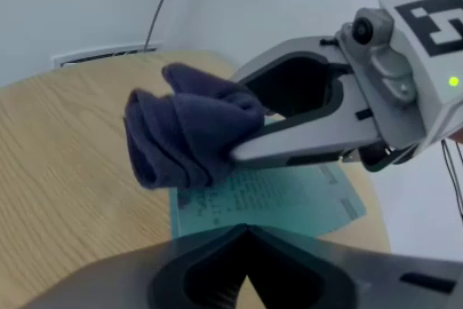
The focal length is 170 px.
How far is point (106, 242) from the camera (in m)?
0.09
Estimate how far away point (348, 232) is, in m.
0.21
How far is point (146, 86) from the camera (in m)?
0.23
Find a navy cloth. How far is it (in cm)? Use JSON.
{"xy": [182, 135], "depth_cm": 10.3}
